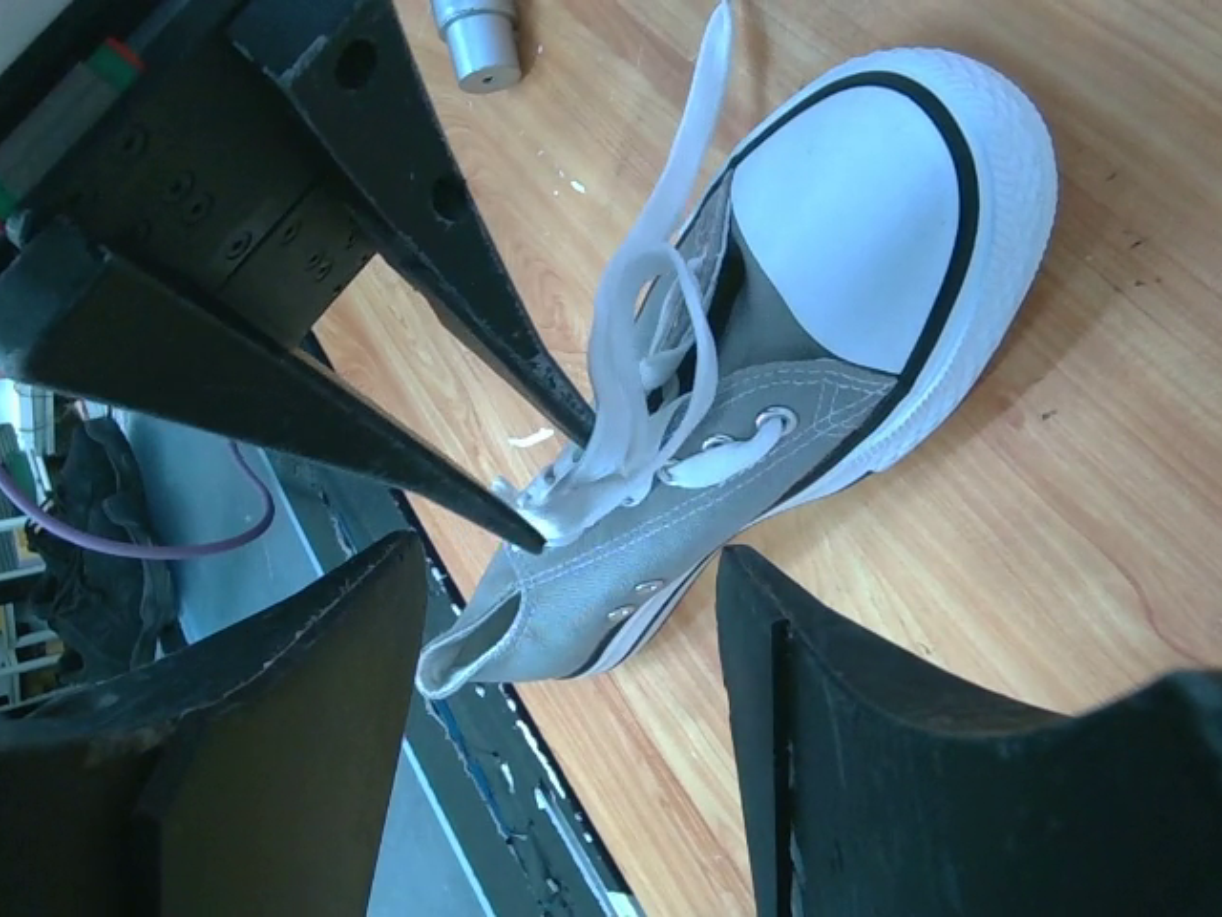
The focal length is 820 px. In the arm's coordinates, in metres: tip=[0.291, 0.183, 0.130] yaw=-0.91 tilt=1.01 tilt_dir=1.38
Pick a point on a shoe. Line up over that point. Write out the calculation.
Shoe: at (842, 277)
Going straight down, the gripper lands at: (829, 481)
Offset right in the image ≈ 0.011 m
Offset up in the image ≈ 0.050 m
Image right, in the arm's axes = (cos(yaw), sin(yaw)) = (cos(-0.91), sin(-0.91)) = (0.614, -0.790)
Image up, in the arm's axes = (-sin(yaw), cos(yaw)) = (0.790, 0.614)
Move = offset right · image right + offset up · image up = 0.011 · (0.614, -0.790) + 0.050 · (0.790, 0.614) = (0.046, 0.022) m
Target = tip + move = (0.291, 0.183) + (0.046, 0.022) = (0.337, 0.205) m
Length of the move = √(0.046² + 0.022²) = 0.051 m
Lined up already (within 0.02 m)? 0.051 ≥ 0.02, so no
